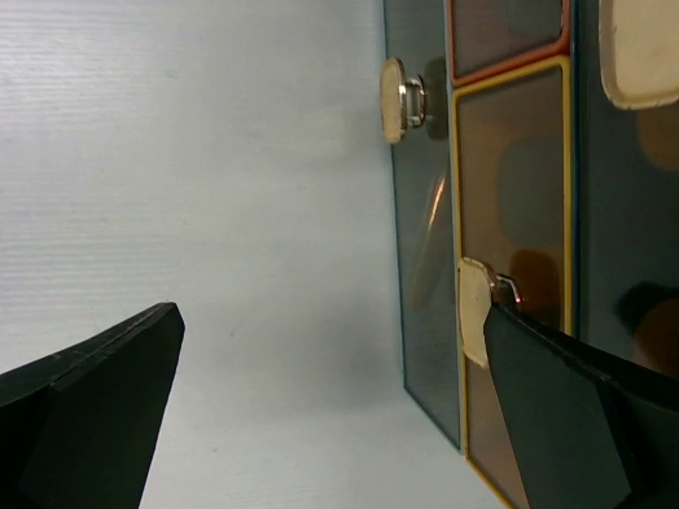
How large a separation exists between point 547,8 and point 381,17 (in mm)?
151

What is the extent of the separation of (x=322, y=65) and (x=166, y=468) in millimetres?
238

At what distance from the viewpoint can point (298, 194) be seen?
0.28 metres

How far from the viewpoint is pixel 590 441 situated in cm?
8.9

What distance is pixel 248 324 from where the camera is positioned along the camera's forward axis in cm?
28.3

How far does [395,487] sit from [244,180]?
211 mm

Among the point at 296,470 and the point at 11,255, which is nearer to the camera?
the point at 11,255

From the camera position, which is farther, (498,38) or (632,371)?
(498,38)

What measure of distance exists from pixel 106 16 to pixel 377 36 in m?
0.14

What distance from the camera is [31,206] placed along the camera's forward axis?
24.8 centimetres

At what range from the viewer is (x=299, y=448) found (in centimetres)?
30.3

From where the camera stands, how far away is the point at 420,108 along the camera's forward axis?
0.23 metres

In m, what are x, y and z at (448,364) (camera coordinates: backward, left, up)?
(-0.239, -0.051, -0.051)

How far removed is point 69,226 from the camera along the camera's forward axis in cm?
25.3

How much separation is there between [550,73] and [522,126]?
0.02m

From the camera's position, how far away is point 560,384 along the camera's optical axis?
3.93 inches

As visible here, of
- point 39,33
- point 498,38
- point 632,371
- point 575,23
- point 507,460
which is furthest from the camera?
point 39,33

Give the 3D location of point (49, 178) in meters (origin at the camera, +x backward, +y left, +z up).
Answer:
(-0.248, 0.143, 0.038)

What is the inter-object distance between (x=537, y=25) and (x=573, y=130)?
34 millimetres

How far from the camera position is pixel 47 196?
24.9cm

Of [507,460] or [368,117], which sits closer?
[507,460]

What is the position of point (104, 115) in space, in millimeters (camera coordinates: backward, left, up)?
(-249, 117, 69)

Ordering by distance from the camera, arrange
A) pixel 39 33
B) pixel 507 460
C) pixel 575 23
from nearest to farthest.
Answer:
pixel 575 23 → pixel 507 460 → pixel 39 33
